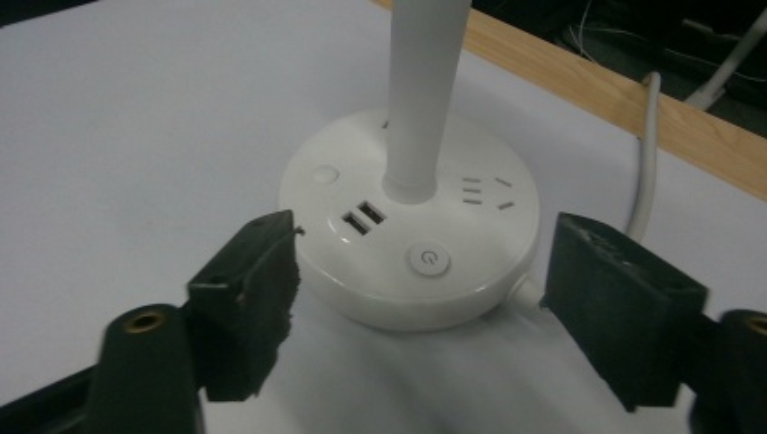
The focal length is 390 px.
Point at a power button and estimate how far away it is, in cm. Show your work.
Pixel: (429, 263)
Edge pixels: (407, 259), (449, 259)
Span in the image = 449 - 407 = 42 px
Actual span ≈ 1.6 cm
Depth = focal length × actual span / span in the image = 390 × 1.6 / 42 = 14.9 cm
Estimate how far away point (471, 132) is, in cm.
20.0
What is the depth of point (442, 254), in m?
0.153
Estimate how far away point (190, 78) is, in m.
0.271
